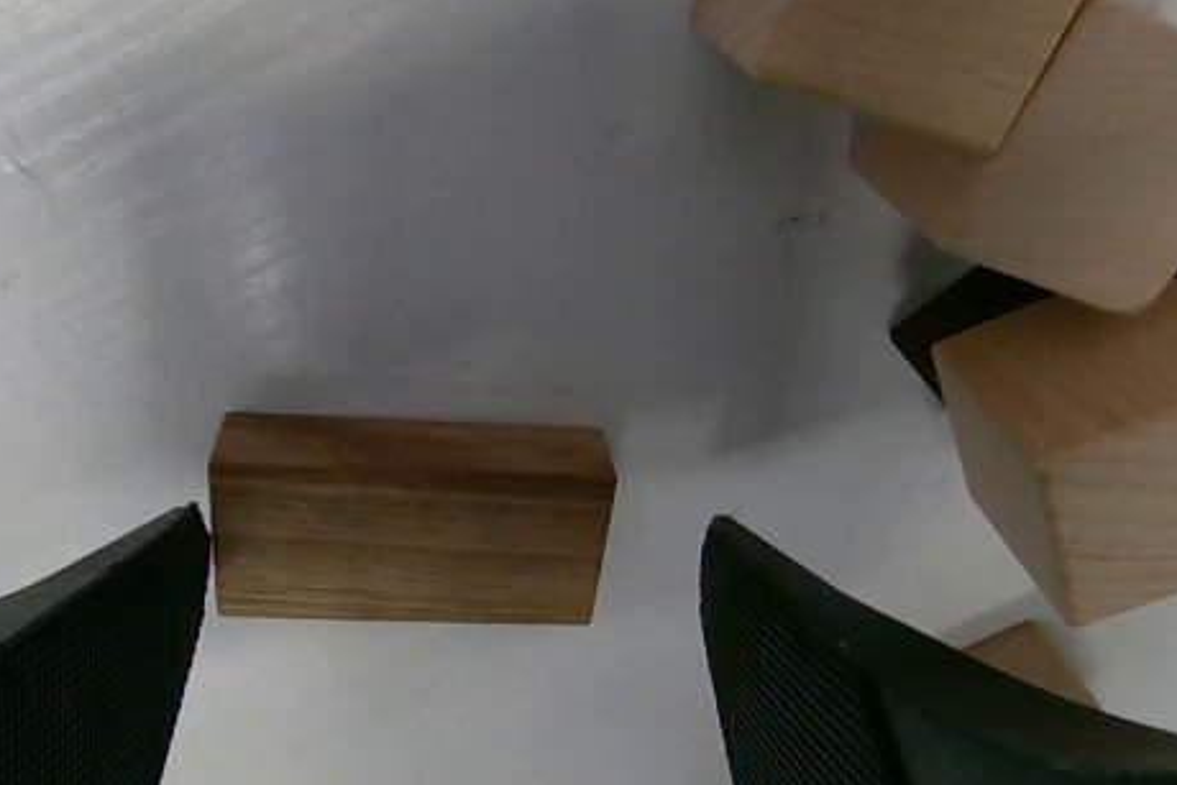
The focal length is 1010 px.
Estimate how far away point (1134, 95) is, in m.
0.104
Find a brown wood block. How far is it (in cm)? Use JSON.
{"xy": [346, 517], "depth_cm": 14.7}
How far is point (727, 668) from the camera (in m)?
0.129
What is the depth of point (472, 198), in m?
0.137
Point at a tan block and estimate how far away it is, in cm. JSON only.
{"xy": [1137, 451], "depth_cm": 11.1}
